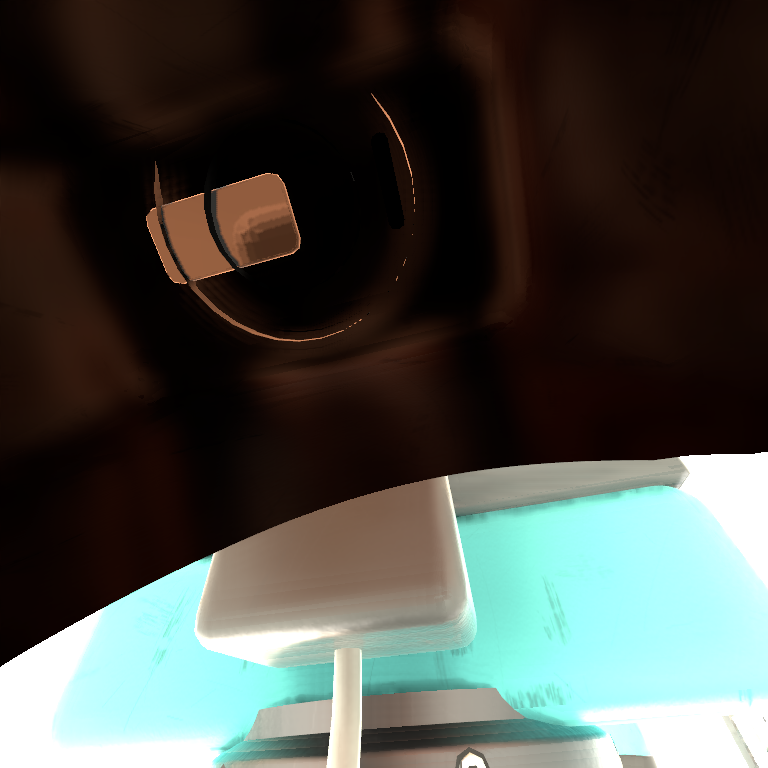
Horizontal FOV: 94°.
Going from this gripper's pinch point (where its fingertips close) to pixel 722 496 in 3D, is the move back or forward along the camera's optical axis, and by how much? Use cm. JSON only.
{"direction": "forward", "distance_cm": 181.5}

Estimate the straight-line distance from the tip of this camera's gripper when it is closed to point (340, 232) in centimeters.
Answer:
9.9

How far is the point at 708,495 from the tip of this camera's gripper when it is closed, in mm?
2793

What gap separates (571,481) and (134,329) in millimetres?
81

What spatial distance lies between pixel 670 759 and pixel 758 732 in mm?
533

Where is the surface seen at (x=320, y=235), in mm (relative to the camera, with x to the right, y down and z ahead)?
(-10, -24, 58)

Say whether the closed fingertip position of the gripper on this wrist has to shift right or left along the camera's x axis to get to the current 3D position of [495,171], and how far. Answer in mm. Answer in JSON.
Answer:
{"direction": "right", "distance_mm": 19}

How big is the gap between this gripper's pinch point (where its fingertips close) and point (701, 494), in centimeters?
284.4

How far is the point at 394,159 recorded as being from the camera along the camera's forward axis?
2.10 inches

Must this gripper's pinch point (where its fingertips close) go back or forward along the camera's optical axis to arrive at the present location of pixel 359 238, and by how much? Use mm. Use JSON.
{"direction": "back", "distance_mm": 99}

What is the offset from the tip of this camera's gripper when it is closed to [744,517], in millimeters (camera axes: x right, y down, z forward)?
(1883, 728, 1693)

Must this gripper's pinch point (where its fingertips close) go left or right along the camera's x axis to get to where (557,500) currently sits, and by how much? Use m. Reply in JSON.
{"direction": "right", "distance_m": 0.033}

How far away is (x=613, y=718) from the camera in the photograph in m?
0.044

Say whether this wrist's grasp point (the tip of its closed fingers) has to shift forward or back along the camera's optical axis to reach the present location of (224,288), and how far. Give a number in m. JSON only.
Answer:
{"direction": "back", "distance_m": 0.095}

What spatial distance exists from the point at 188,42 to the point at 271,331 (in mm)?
37

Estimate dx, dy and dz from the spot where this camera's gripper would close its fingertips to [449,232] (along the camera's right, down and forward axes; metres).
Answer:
(0.013, 0.008, -0.100)

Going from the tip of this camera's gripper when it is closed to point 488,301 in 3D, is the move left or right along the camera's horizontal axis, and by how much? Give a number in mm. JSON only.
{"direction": "right", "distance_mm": 19}

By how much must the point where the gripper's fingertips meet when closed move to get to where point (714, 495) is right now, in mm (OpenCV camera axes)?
(1896, 670, 1875)

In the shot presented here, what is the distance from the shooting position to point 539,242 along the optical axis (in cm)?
4.5

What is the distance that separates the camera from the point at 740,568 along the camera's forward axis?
48 mm
